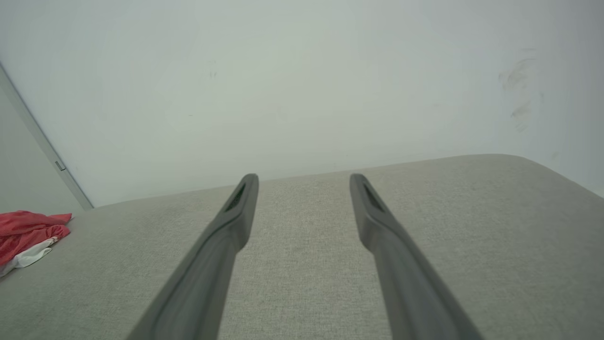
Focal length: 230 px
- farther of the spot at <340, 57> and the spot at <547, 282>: the spot at <340, 57>
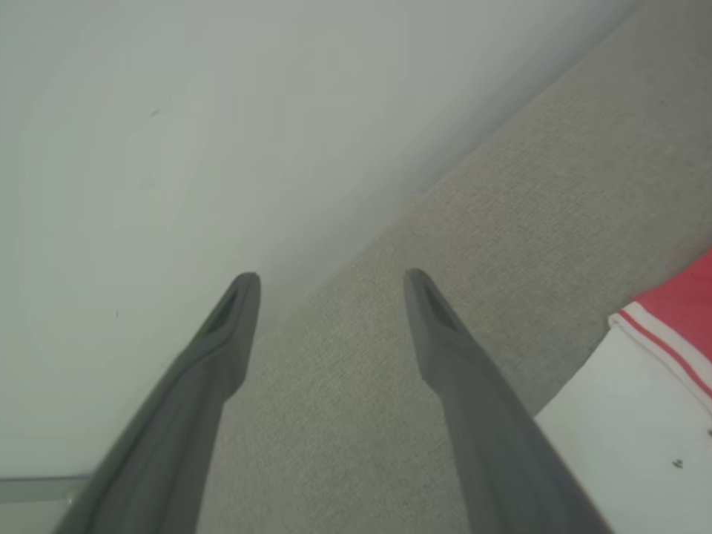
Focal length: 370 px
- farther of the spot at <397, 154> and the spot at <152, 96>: the spot at <397, 154>
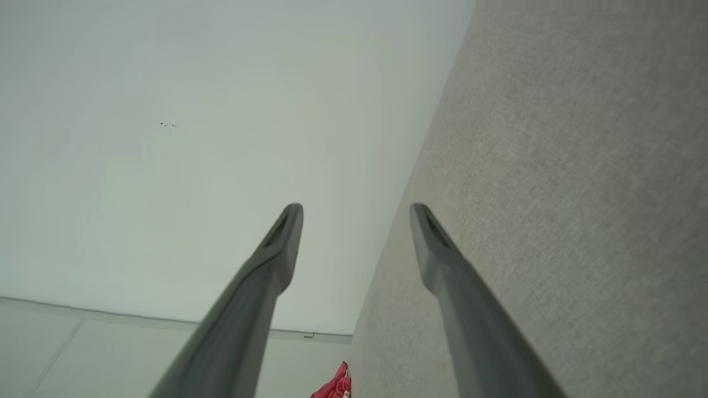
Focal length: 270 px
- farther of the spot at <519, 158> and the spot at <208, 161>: the spot at <208, 161>
